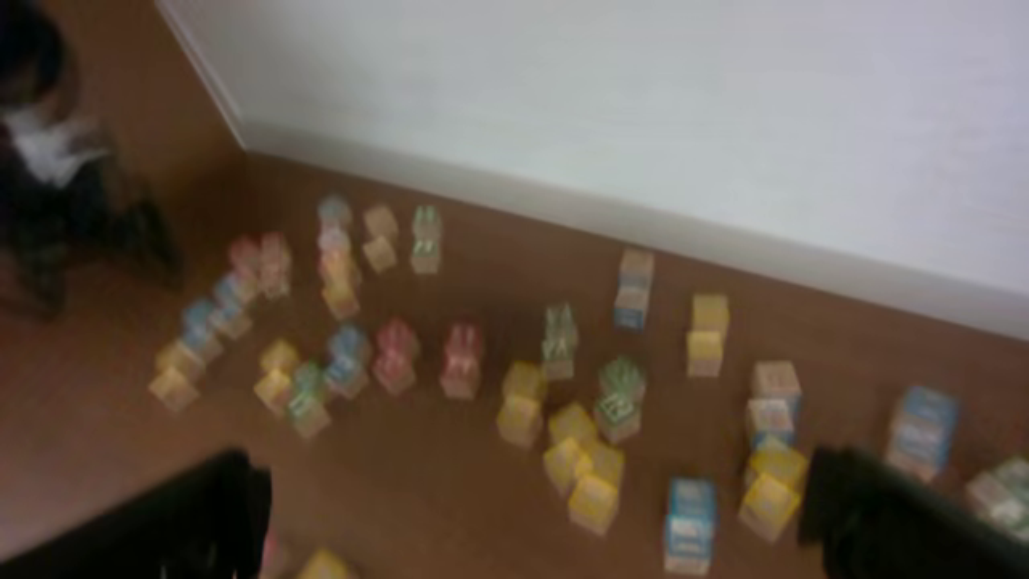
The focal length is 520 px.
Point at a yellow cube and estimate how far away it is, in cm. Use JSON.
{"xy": [569, 425], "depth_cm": 47.2}
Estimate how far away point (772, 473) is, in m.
0.396
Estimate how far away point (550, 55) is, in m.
0.555
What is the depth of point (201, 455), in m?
0.517
